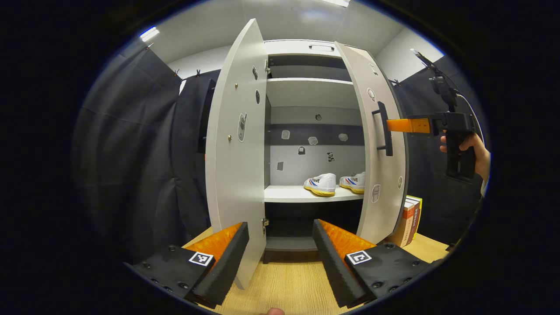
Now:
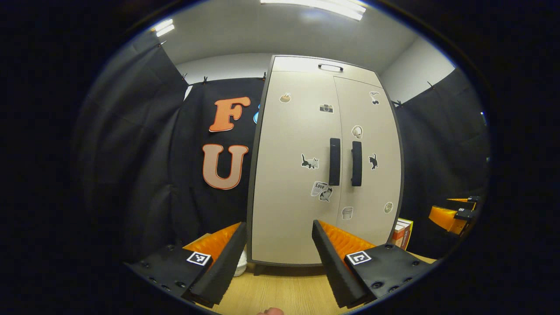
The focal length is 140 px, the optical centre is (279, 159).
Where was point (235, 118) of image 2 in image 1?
hidden
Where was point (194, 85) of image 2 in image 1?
[188, 79]
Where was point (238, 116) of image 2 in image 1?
hidden
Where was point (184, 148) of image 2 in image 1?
[184, 141]
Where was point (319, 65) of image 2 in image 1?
[310, 46]
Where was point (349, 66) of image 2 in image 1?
[340, 46]
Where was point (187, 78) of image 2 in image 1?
[179, 73]
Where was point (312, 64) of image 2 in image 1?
[303, 45]
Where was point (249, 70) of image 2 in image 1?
hidden
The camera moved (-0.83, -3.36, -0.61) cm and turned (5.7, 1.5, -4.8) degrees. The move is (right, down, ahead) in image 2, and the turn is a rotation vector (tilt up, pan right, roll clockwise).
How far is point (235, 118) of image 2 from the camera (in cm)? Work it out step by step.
In image 1: hidden, so can't triangulate
Depth by eye ≈ 89.1 cm
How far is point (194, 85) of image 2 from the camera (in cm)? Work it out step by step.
In image 1: (188, 79)
Lens distortion: too large to triangulate
Depth by eye ≈ 96.3 cm
